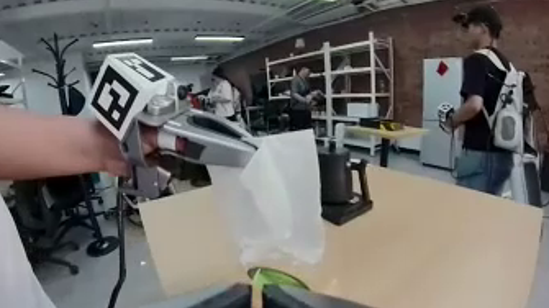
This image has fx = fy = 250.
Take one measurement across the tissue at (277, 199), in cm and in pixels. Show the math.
Actual size ≈ 11.0 cm
Edges: (220, 205), (319, 196)
Size in pixels = sqrt((319 - 220)^2 + (205 - 196)^2) = 99 px
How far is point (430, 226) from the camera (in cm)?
57.3
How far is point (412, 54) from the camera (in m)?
3.308
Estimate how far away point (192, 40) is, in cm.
490.5
